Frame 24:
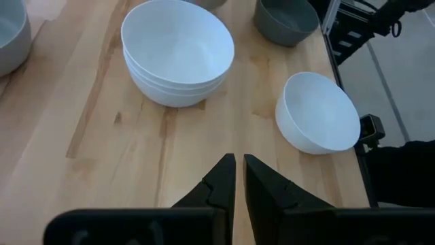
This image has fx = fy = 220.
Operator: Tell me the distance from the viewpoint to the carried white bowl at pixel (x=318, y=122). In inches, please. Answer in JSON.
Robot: {"answer_in": 17.4}
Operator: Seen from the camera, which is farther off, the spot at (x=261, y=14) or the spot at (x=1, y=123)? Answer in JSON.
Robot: {"answer": "spot at (x=261, y=14)"}
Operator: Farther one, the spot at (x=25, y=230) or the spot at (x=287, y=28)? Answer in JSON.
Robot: {"answer": "spot at (x=287, y=28)"}
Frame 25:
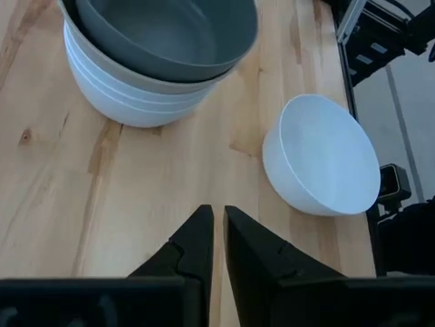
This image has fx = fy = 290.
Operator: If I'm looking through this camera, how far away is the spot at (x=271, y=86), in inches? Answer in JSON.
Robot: {"answer_in": 17.8}
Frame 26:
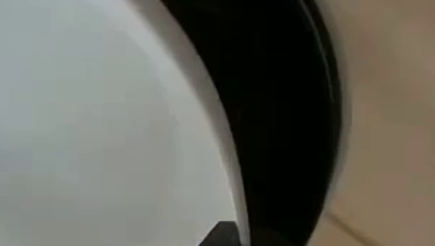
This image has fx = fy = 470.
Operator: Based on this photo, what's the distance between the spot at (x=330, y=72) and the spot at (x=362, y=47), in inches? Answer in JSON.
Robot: {"answer_in": 4.8}
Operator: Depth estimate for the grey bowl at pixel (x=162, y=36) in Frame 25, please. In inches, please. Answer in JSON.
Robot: {"answer_in": 11.4}
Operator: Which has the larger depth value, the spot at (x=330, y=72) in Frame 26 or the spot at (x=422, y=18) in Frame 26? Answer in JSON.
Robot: {"answer": "spot at (x=422, y=18) in Frame 26"}
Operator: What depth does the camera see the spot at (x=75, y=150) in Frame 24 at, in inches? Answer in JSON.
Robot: {"answer_in": 11.1}
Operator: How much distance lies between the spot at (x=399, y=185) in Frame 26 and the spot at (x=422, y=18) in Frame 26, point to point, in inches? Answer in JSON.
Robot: {"answer_in": 3.6}
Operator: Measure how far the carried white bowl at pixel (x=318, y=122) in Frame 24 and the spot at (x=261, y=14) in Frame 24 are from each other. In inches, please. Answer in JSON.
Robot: {"answer_in": 10.3}
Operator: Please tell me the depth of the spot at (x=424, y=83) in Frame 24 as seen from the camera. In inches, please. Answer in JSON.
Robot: {"answer_in": 93.2}
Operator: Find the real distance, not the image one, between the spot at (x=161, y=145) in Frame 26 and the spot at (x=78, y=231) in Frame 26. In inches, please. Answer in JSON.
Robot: {"answer_in": 1.7}
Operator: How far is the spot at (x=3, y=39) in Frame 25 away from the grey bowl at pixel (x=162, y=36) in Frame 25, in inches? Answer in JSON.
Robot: {"answer_in": 6.5}
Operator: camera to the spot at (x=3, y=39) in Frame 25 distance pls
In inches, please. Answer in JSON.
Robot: {"answer_in": 11.1}
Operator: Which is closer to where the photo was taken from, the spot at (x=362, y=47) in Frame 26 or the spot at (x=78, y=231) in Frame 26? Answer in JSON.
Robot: {"answer": "spot at (x=78, y=231) in Frame 26"}
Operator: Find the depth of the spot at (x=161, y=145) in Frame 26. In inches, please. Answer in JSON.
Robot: {"answer_in": 5.2}
